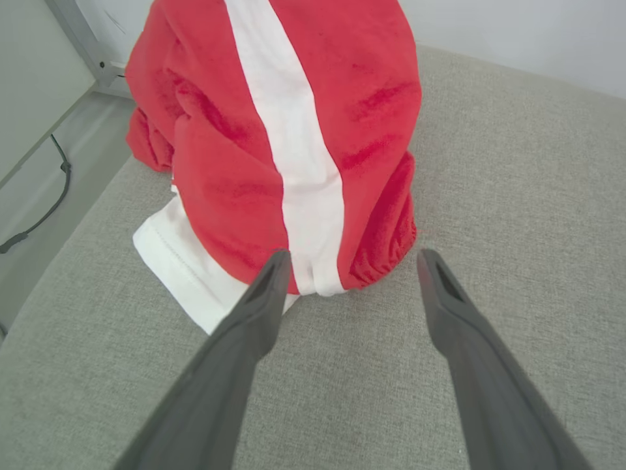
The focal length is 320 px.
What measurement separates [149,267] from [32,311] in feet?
0.242

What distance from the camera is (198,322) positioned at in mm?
186

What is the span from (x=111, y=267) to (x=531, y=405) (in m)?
0.235

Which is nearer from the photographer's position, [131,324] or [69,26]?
[131,324]

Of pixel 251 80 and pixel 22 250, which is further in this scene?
pixel 22 250

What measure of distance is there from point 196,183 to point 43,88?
660 millimetres

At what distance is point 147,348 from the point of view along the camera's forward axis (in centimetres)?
19.2

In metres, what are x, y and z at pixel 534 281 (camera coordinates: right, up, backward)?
(0.139, -0.029, -0.186)

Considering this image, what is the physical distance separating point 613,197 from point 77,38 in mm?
861

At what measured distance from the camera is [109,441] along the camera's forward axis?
0.176m

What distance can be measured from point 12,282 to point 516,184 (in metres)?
0.773

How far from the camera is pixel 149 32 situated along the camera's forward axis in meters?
0.209

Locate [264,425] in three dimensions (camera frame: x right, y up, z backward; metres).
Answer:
(-0.025, -0.098, -0.171)

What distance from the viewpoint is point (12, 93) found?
0.568 m

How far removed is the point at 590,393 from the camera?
0.159 metres

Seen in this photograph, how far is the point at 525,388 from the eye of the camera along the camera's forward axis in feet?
0.188

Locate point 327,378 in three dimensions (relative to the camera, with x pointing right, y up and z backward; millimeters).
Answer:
(8, -78, -175)

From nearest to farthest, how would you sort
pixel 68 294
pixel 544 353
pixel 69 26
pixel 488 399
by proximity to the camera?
pixel 488 399 < pixel 544 353 < pixel 68 294 < pixel 69 26

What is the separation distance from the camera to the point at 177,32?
0.198 m

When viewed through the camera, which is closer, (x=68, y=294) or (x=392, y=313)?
(x=392, y=313)

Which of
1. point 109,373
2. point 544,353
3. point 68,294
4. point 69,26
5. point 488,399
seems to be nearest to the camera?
point 488,399

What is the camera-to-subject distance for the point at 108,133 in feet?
2.441

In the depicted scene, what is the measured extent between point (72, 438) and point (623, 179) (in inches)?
15.83
